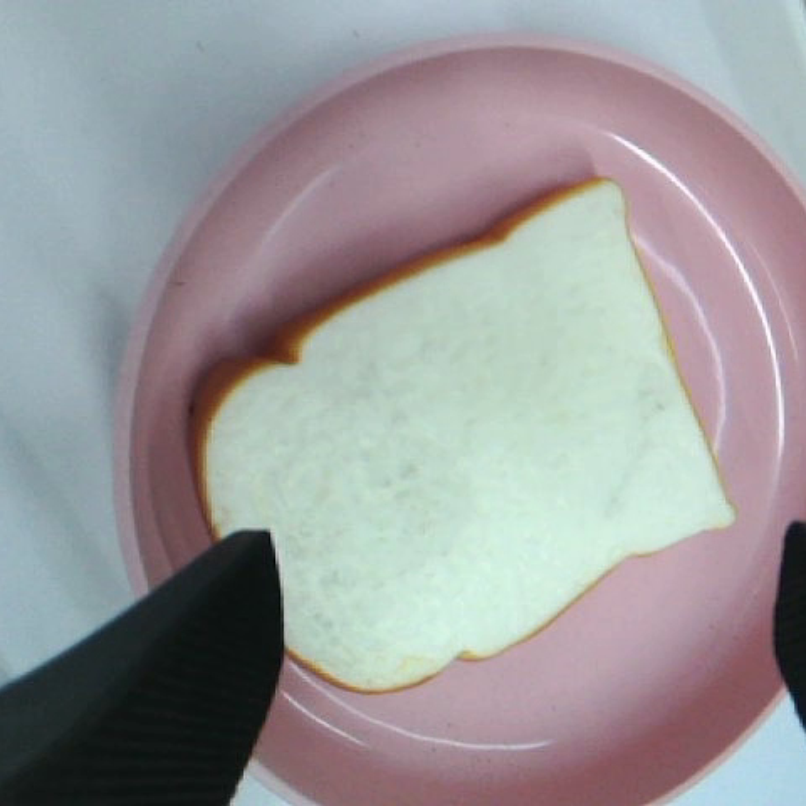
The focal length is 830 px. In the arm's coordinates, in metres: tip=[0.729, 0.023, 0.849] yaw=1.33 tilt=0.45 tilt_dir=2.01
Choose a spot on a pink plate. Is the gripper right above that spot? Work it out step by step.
Pink plate: pixel (427, 143)
Where the gripper would land: (389, 463)
Error right in the picture ≈ 0.014 m
Error up in the picture ≈ 0.082 m
Picture right, in the arm's axes = (cos(yaw), sin(yaw)) = (cos(1.33), sin(1.33)) = (0.238, 0.971)
Picture up, in the arm's axes = (-sin(yaw), cos(yaw)) = (-0.971, 0.238)
Move = error right × picture right + error up × picture up = 0.014 × (0.238, 0.971) + 0.082 × (-0.971, 0.238) = (-0.076, 0.033) m
New position = tip + move = (0.729, 0.023) + (-0.076, 0.033) = (0.653, 0.056) m
Length of the move = √((-0.076)² + 0.033²) = 0.083 m
Lined up (within 0.02 m)? 0.083 ≥ 0.02, so no
